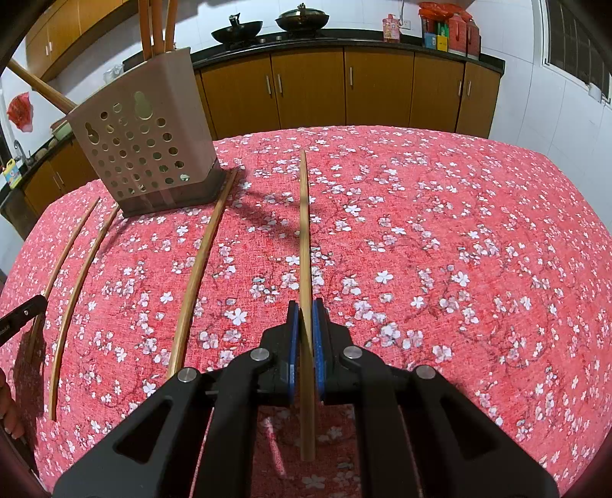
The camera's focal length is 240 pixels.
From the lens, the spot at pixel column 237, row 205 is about 199 millimeters away.
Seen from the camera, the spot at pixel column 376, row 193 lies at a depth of 196 millimeters.
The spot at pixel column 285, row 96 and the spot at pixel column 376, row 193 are 1182 millimeters apart.
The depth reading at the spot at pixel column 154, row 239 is 182 millimeters.
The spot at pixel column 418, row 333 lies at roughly 115 millimeters from the camera.
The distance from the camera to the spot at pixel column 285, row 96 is 1078 millimeters.
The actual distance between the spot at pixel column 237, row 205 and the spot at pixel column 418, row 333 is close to 171 millimeters.
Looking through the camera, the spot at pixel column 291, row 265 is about 153 millimeters away.
